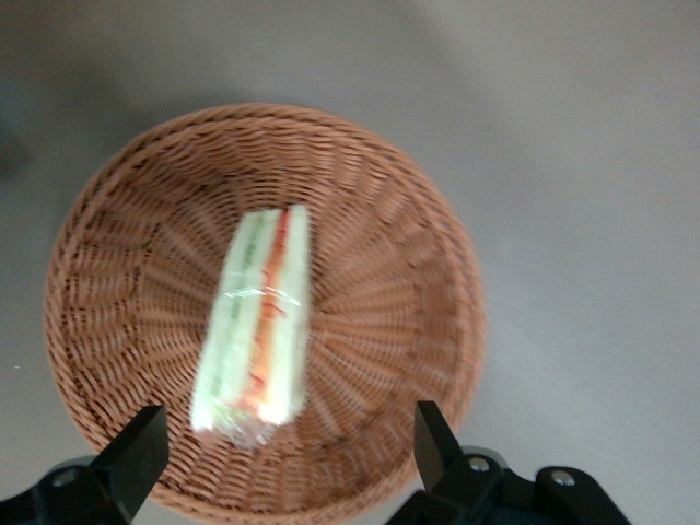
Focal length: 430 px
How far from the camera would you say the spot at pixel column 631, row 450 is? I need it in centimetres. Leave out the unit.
35.1
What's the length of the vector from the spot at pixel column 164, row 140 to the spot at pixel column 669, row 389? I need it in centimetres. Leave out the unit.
42.5
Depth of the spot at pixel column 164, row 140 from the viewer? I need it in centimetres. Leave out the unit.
26.2
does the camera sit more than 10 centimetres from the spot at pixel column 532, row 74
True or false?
True
